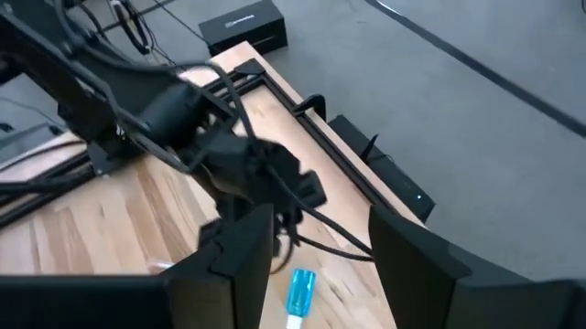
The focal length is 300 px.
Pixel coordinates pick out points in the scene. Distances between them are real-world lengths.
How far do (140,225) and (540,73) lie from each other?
7.461 ft

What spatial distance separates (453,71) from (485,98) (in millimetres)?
266

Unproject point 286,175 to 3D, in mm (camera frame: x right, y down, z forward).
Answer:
(-6, 8, 277)

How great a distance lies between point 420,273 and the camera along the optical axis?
7.0 cm

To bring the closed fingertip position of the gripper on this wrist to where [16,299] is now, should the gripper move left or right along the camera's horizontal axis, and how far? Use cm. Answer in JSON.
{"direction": "left", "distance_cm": 4.3}

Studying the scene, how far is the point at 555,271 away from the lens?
1218 mm

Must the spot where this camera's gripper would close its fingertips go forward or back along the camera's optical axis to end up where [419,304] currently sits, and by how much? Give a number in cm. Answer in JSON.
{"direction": "back", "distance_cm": 3.8}

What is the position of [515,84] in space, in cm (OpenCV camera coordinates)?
(132.8, -49.1, 176.4)

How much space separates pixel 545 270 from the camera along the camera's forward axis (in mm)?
1223

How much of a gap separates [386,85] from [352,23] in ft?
2.224

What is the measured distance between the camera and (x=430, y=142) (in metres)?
1.612

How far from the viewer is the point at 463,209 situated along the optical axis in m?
1.396

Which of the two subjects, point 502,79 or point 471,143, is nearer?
point 471,143

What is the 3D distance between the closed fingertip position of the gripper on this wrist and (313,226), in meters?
0.441

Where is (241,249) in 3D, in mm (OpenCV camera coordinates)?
(-12, 20, 71)

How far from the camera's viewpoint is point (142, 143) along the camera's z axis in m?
0.271

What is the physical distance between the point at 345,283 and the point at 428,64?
1848mm

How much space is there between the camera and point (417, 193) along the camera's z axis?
0.930 meters

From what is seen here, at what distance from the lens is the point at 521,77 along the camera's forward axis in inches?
70.57

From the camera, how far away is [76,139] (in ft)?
2.326

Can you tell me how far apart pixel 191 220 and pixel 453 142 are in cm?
149.3

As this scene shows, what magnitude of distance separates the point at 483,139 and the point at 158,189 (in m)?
1.634

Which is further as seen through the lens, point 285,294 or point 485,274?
point 285,294

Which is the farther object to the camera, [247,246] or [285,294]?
[285,294]

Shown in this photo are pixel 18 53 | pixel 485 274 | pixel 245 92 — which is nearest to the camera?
pixel 485 274

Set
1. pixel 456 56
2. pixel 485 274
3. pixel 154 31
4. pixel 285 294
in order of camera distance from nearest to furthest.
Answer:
pixel 485 274 → pixel 285 294 → pixel 456 56 → pixel 154 31

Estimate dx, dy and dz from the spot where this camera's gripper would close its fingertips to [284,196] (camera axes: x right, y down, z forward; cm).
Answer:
(-1.9, 1.0, 17.0)
